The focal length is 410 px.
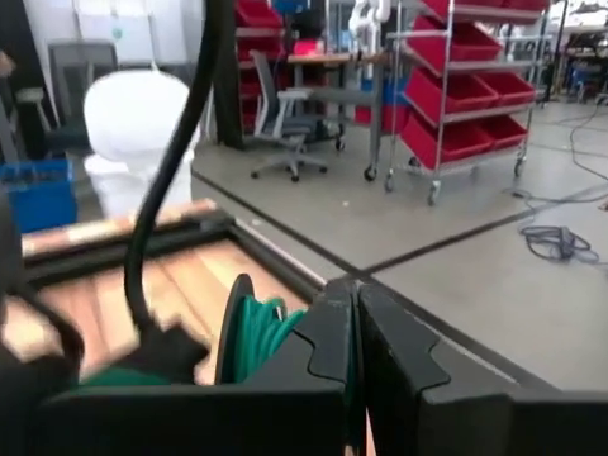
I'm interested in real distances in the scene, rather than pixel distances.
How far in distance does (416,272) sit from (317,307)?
6.538 ft

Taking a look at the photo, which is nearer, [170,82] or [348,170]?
[170,82]

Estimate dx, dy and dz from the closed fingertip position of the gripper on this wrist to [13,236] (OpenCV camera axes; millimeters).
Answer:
(-112, -16, 31)

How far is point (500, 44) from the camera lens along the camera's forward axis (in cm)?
281.7

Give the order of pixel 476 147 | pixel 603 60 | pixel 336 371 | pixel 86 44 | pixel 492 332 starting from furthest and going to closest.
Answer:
1. pixel 603 60
2. pixel 86 44
3. pixel 476 147
4. pixel 492 332
5. pixel 336 371

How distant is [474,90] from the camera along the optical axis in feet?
9.431

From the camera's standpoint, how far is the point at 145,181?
5.654ft

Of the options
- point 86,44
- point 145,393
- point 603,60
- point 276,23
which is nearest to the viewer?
point 145,393

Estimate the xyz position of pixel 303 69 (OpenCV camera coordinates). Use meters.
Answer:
(-0.004, -1.498, 3.855)

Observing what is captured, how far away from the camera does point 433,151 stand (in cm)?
279.1

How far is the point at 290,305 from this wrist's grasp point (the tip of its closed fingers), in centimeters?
31.5

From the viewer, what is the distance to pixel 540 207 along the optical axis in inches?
108.65

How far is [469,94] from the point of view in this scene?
9.334 feet

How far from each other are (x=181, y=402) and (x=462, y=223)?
2701 millimetres

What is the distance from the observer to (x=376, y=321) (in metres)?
0.080

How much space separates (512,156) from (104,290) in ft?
13.790

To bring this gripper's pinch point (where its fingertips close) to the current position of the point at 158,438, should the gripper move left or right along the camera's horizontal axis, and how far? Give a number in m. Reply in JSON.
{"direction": "left", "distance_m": 0.026}

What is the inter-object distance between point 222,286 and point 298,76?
367.6 cm

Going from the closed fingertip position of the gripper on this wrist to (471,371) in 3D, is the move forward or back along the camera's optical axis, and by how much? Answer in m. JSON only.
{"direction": "back", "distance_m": 0.047}

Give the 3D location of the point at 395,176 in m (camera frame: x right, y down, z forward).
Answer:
(0.782, -0.436, 3.465)

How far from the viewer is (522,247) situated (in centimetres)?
220.5

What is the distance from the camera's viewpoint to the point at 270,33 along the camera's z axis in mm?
4229

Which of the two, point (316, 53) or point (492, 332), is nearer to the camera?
point (492, 332)

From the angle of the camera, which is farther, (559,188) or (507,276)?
(559,188)

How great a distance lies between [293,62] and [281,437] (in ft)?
13.039

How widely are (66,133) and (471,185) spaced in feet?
9.847

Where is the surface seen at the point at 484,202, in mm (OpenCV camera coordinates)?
(1294, -186, 2892)
